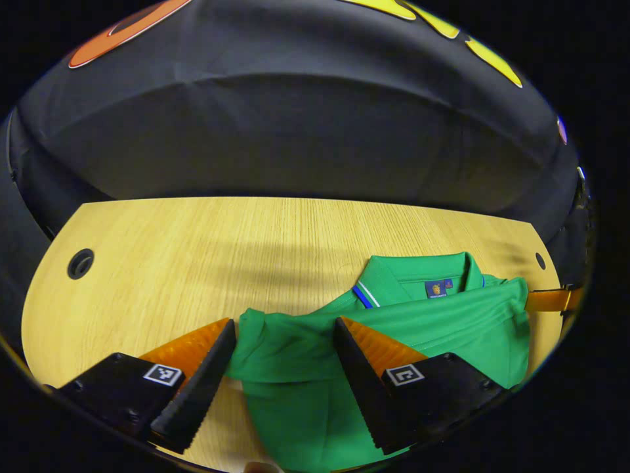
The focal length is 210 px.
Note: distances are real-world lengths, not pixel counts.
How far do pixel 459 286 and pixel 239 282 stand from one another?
8.82 inches

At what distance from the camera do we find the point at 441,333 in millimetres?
142

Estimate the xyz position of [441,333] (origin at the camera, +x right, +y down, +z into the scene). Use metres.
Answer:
(0.115, 0.094, 0.142)

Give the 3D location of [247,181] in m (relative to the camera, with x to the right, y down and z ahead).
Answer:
(-0.080, -0.077, 0.238)

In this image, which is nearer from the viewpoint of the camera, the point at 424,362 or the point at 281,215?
the point at 424,362

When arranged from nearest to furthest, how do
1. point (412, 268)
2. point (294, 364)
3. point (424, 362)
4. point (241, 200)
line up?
1. point (424, 362)
2. point (294, 364)
3. point (412, 268)
4. point (241, 200)

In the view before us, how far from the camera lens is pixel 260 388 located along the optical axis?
110 mm

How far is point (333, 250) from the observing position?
0.198 m

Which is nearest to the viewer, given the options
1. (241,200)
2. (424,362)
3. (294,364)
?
(424,362)

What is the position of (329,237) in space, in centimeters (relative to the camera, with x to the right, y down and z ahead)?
(1.4, 0.1, 20.9)

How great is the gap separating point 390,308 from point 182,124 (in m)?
0.287

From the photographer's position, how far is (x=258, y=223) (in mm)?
215

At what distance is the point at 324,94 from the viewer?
16.0 centimetres

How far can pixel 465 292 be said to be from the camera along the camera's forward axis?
6.50 inches

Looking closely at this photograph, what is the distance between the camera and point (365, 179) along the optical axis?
0.245 metres

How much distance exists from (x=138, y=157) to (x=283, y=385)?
0.320 m

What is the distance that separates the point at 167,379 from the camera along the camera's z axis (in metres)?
0.050

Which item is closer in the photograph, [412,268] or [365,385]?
[365,385]

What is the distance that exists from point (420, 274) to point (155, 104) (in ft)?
1.133

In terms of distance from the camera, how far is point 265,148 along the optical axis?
0.670 ft

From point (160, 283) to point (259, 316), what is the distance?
0.101 m

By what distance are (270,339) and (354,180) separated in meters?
0.214

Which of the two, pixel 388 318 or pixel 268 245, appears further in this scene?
pixel 268 245
